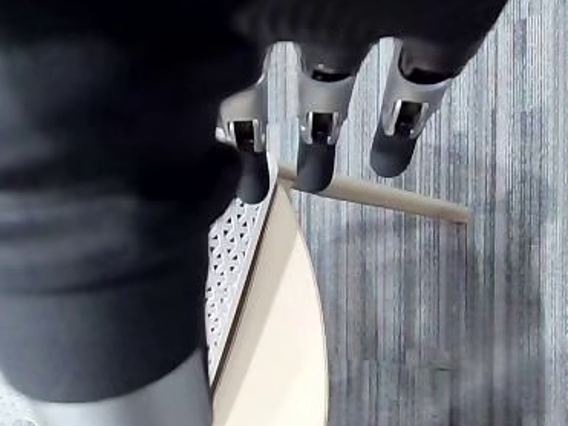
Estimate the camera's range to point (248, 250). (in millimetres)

Approximately 353 millimetres.

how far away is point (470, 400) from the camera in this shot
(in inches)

About 25.1 inches from the camera.

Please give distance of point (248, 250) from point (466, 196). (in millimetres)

It's about 443 millimetres.

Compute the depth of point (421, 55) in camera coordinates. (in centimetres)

That's 12.2 centimetres.

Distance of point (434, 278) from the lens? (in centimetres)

Close to 70.2 centimetres.

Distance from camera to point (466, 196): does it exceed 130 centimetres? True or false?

False

